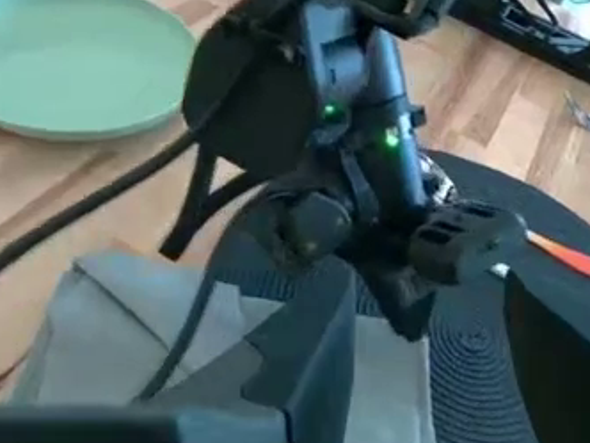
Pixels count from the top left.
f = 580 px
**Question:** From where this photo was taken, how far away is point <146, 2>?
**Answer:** roughly 55.4 centimeters

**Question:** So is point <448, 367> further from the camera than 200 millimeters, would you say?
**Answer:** yep

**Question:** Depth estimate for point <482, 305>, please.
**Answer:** roughly 43.4 centimeters

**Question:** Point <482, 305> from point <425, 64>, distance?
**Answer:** roughly 31.7 centimeters

